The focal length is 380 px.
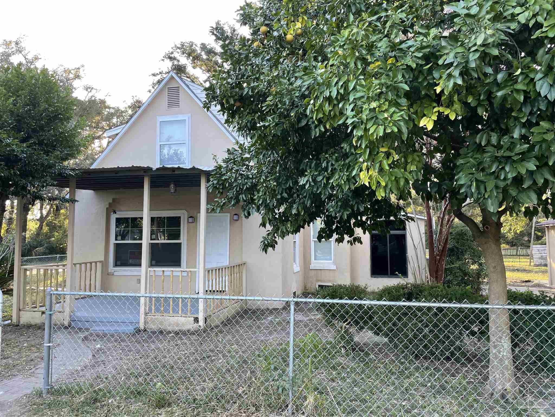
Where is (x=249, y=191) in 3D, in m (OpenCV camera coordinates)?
(-0.37, -0.23, 5.01)

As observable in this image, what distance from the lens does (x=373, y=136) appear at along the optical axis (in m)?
2.80

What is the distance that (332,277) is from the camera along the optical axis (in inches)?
497

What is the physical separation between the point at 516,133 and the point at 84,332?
790cm

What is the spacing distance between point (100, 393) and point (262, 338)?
122 inches

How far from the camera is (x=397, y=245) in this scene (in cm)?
1277

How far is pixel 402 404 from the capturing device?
12.7 ft

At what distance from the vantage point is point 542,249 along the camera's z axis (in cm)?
2559

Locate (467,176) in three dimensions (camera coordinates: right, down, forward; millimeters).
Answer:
(1456, -244, 2887)

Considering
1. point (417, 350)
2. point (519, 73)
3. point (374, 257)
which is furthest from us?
point (374, 257)

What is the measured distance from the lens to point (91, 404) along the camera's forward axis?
397cm

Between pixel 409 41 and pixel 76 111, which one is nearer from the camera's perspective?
pixel 409 41

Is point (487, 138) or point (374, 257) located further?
point (374, 257)

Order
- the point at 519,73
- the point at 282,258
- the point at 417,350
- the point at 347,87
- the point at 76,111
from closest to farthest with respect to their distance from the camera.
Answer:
the point at 519,73 < the point at 347,87 < the point at 417,350 < the point at 282,258 < the point at 76,111

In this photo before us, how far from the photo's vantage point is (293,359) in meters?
4.30

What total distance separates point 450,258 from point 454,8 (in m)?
9.59

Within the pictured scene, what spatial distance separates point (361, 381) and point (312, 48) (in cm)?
383

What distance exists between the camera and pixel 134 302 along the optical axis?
8.85 m

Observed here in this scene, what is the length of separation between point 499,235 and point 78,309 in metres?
8.25

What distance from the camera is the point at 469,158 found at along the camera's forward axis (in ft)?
9.86

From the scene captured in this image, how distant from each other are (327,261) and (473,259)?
4.40 m

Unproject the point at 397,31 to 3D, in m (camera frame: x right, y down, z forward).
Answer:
(0.99, -1.46, 3.10)

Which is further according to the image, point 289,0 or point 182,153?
point 182,153
